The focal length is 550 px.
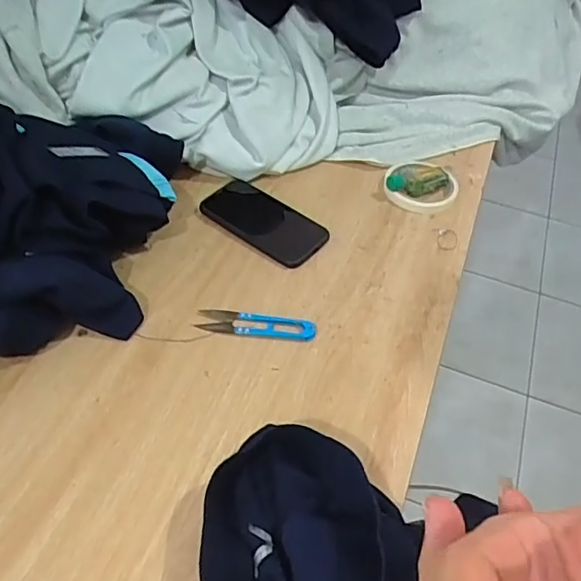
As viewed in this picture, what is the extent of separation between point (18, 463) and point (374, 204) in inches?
19.57

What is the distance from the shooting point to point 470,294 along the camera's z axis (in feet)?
5.50

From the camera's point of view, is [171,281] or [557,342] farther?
[557,342]

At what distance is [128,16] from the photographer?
707 mm

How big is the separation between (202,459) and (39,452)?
0.14 metres

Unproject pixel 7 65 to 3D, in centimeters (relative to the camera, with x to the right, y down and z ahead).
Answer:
(-34.6, -27.5, 67.7)

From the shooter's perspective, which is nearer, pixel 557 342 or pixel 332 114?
pixel 332 114

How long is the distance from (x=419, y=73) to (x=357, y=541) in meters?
0.71

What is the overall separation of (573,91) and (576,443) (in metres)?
0.95

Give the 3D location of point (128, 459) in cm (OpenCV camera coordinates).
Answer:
(-13.6, 14.2, 46.5)

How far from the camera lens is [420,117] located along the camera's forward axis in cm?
82.4

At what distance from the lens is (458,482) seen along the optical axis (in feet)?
4.22

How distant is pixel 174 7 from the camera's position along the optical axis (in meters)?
0.70

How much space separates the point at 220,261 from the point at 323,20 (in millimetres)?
437

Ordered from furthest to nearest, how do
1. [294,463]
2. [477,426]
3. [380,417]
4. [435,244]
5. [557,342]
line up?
[557,342] → [477,426] → [435,244] → [380,417] → [294,463]

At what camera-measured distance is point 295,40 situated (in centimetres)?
81.3

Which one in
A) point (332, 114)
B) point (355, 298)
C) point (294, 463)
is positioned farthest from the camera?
point (332, 114)

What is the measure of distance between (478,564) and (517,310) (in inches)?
65.40

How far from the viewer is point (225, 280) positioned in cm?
61.1

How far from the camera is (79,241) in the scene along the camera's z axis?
0.54 m

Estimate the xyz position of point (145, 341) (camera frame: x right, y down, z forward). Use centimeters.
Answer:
(-14.3, 5.0, 54.7)

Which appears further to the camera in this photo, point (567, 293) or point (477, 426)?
point (567, 293)

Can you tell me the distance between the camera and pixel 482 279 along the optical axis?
1729 mm
